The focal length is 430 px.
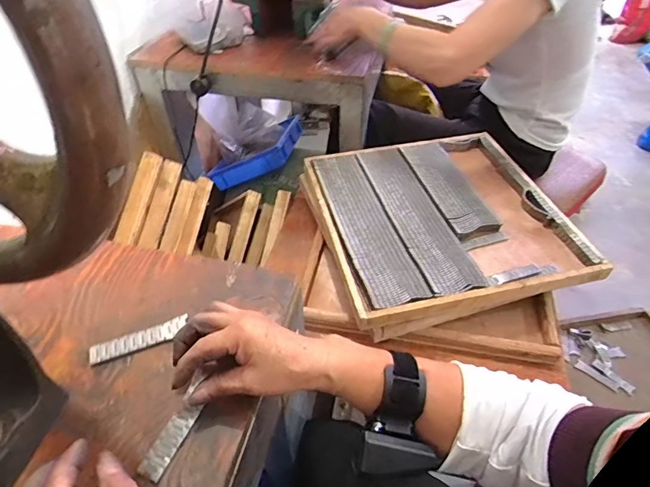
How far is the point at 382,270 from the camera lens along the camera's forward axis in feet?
2.15

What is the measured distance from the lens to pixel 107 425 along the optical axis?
0.36 metres

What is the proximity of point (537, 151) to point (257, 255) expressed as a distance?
655mm

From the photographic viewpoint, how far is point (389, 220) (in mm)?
734

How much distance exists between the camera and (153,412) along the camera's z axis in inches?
14.42

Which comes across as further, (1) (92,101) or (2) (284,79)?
(2) (284,79)

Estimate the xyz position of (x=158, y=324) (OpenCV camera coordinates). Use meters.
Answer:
(-0.164, 0.080, 0.425)

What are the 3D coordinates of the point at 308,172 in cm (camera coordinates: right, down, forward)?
(-3.2, -14.0, 84.8)

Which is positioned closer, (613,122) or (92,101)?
(92,101)

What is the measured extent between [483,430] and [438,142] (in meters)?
0.67

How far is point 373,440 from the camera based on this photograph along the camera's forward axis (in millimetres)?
341

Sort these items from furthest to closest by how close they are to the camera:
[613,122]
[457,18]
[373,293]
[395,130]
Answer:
[613,122]
[457,18]
[395,130]
[373,293]

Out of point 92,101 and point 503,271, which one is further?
point 503,271

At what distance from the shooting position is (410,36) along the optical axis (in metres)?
0.74

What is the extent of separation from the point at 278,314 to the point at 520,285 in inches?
15.16

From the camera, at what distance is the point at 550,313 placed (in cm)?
67.4

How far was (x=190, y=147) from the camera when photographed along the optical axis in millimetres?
1060

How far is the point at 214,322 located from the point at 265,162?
93.3cm

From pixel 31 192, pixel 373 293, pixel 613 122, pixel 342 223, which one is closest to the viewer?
pixel 31 192

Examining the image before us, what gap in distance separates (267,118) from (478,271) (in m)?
1.14

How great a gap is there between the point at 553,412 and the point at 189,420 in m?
0.29

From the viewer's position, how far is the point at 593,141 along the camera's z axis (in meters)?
2.17

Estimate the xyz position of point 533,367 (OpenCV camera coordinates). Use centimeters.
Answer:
(30.6, 18.2, 63.4)
